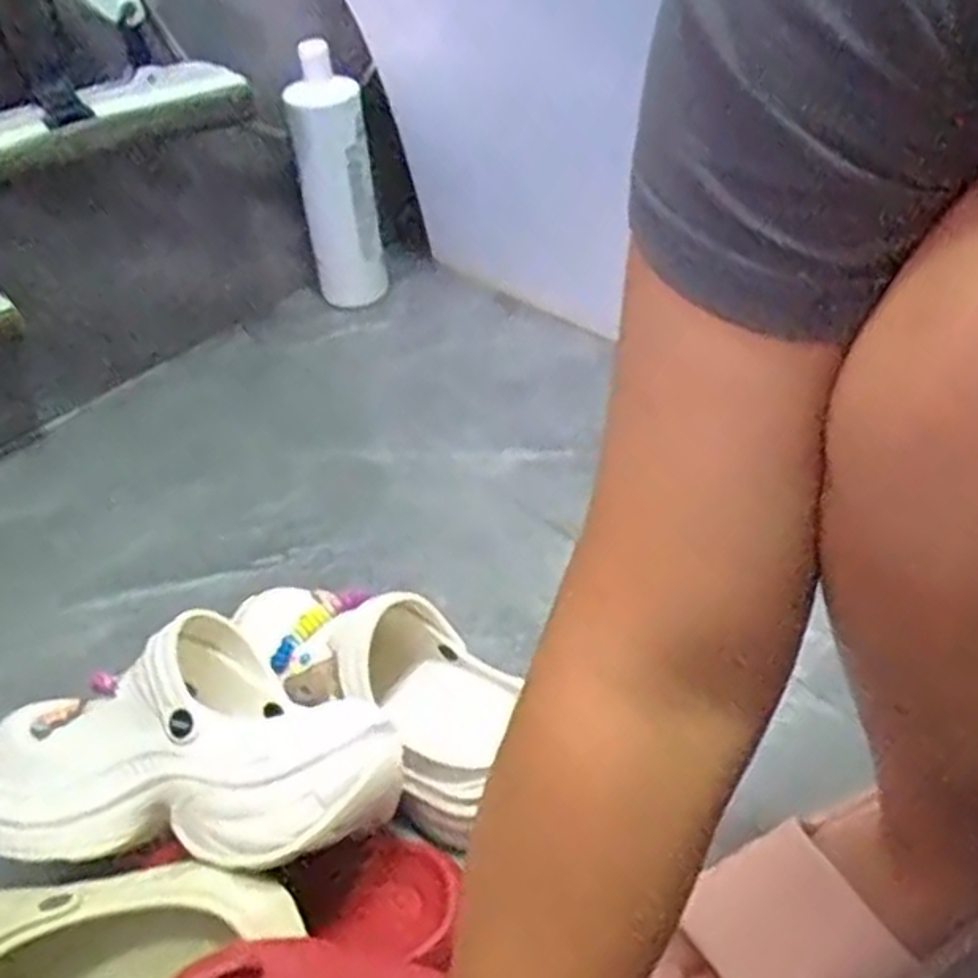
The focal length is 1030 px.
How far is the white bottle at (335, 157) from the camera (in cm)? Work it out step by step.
Edge pixels: (310, 39), (363, 307)
Actual size ≈ 27.6 cm
Apparent size = √((363 − 310)² + (307 − 39)²) = 273 px
Distance from the camera = focal length × actual size / apparent size = 1030 × 27.6 / 273 = 104.1 cm
